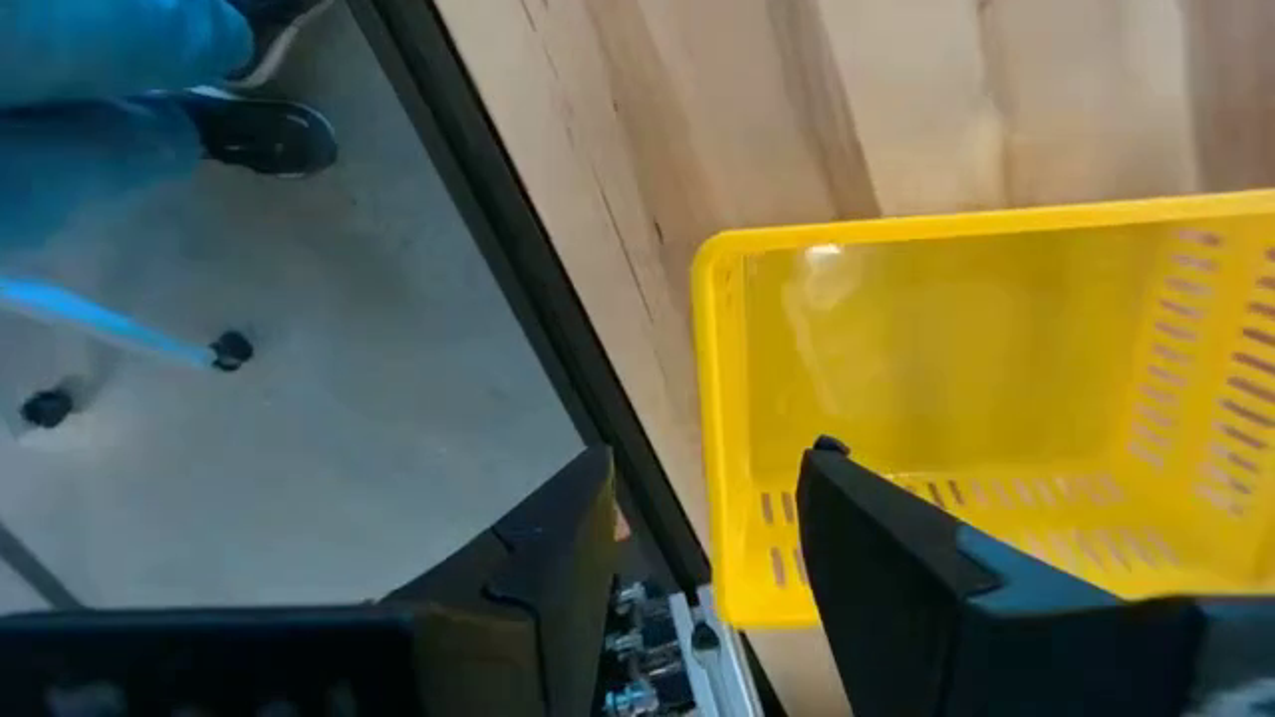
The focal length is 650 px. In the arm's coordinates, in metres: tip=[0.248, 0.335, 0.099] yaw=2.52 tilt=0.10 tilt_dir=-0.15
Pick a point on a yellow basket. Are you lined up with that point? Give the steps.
Yellow basket: pixel (1024, 349)
Spot straight below the gripper: (711, 295)
Error right in the image ≈ 0.100 m
Error up in the image ≈ -0.017 m
Image right, in the arm's axes = (cos(yaw), sin(yaw)) = (cos(2.52), sin(2.52)) = (-0.813, 0.582)
Image up, in the arm's axes = (-sin(yaw), cos(yaw)) = (-0.582, -0.813)
Move = error right × image right + error up × image up = 0.100 × (-0.813, 0.582) + (-0.017) × (-0.582, -0.813) = (-0.071, 0.072) m
Target = tip + move = (0.248, 0.335) + (-0.071, 0.072) = (0.177, 0.407) m
Length of the move = √((-0.071)² + 0.072²) = 0.101 m
Lined up (within 0.02 m)? 0.101 ≥ 0.02, so no
